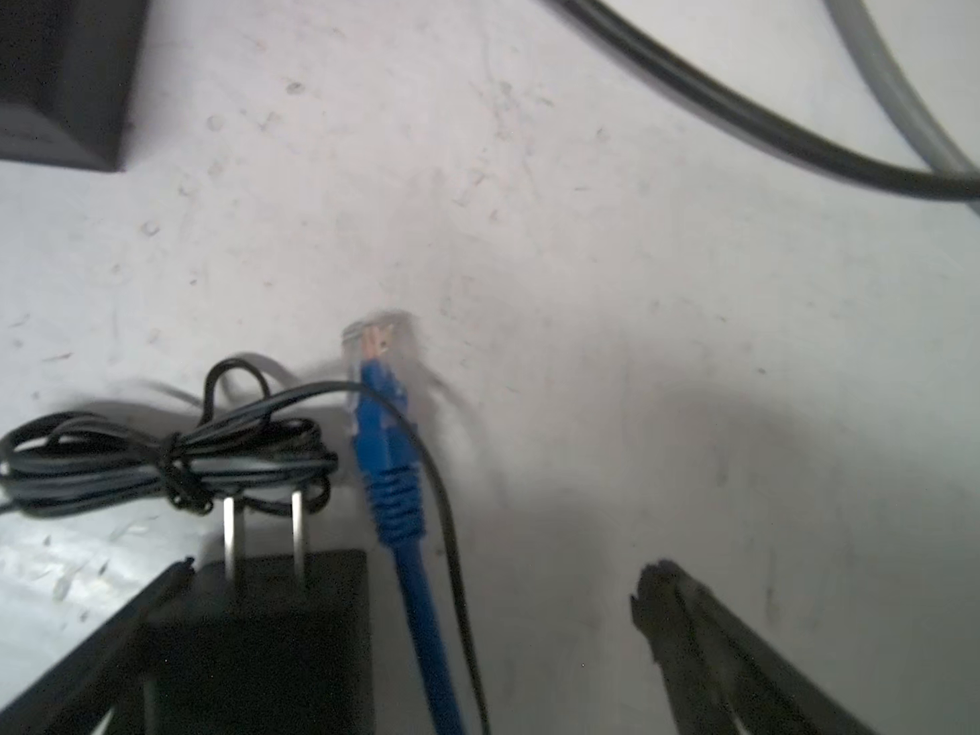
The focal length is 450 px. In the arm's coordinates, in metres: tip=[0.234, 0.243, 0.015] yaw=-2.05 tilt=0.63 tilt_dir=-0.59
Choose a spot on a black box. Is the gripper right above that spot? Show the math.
Black box: at (5, 26)
Going straight down, the gripper lands at: (420, 581)
Gap right in the picture ≈ -0.081 m
Gap up in the picture ≈ 0.101 m
Picture right, in the arm's axes = (cos(yaw), sin(yaw)) = (cos(-2.05), sin(-2.05)) = (-0.461, -0.887)
Picture up, in the arm's axes = (-sin(yaw), cos(yaw)) = (0.887, -0.461)
Move = gap right · picture right + gap up · picture up = -0.081 · (-0.461, -0.887) + 0.101 · (0.887, -0.461) = (0.127, 0.025) m
Target = tip + move = (0.234, 0.243) + (0.127, 0.025) = (0.361, 0.268) m
Distance to move = √(0.127² + 0.025²) = 0.129 m
Lined up (within 0.02 m)? 0.129 ≥ 0.02, so no
